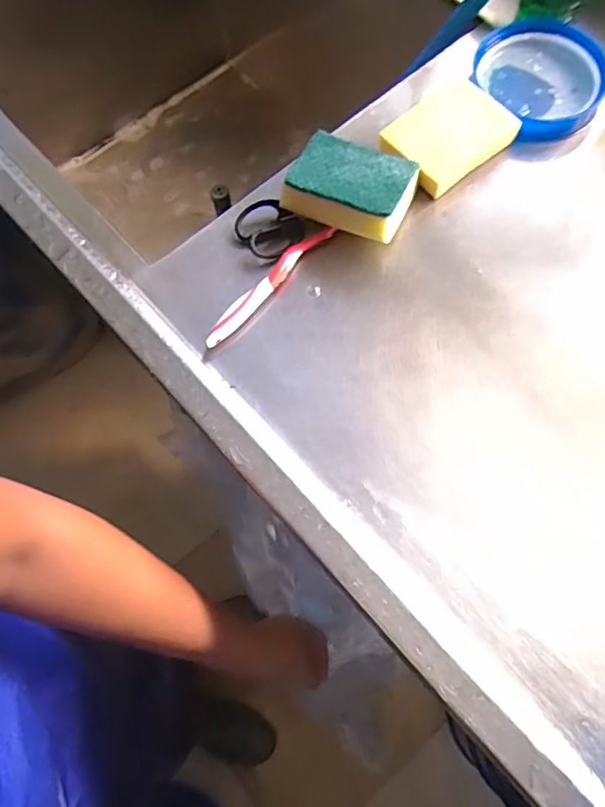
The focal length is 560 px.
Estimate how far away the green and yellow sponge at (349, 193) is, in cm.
48.1
